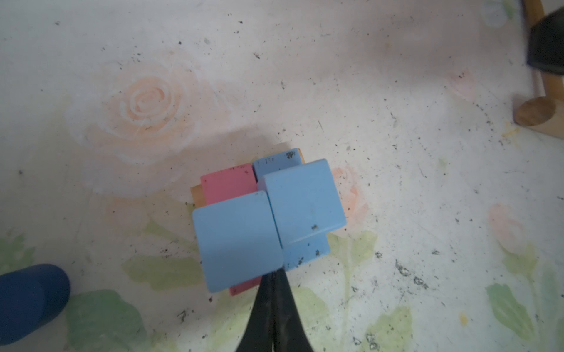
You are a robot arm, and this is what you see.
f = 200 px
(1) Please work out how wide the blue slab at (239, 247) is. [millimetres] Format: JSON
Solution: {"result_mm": 29}
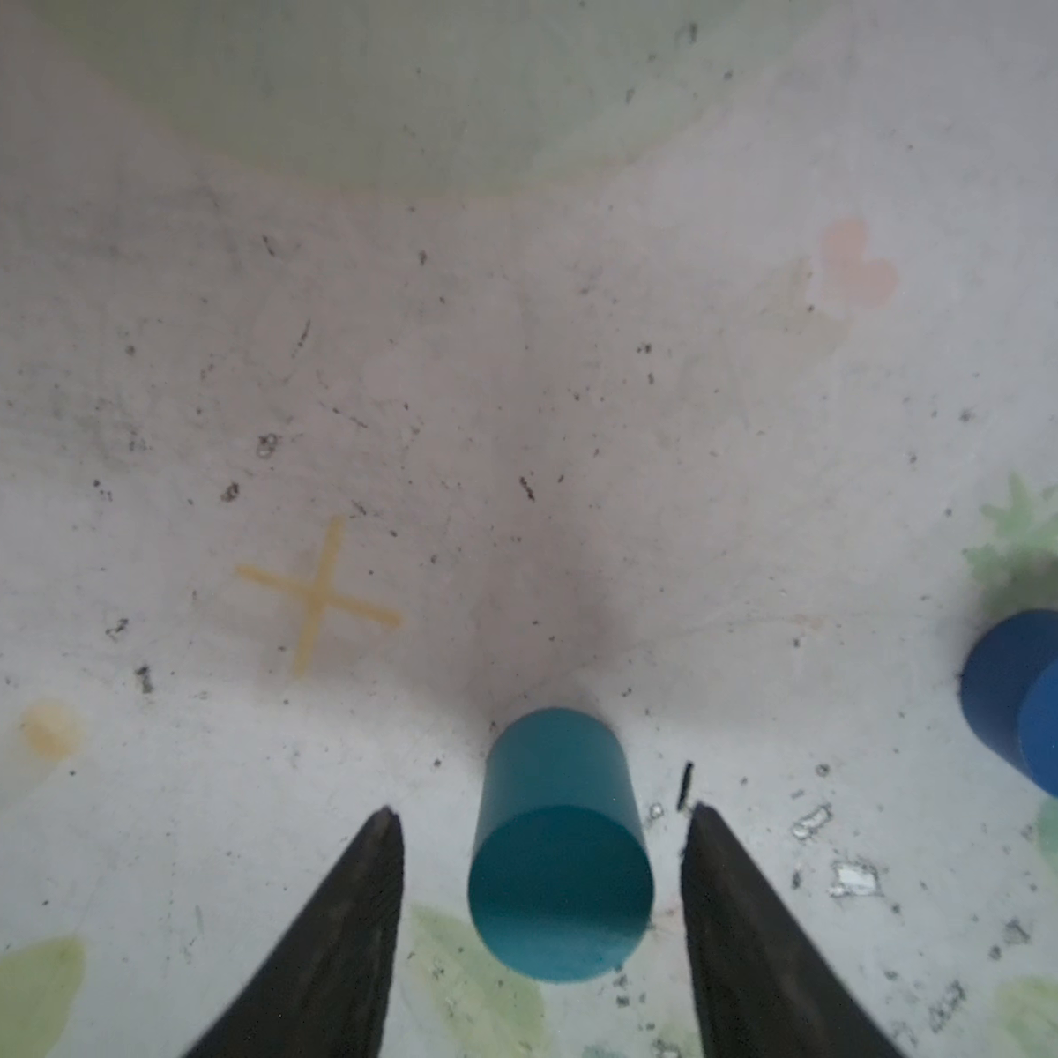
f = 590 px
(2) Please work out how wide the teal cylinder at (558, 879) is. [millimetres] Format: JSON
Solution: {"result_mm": 27}
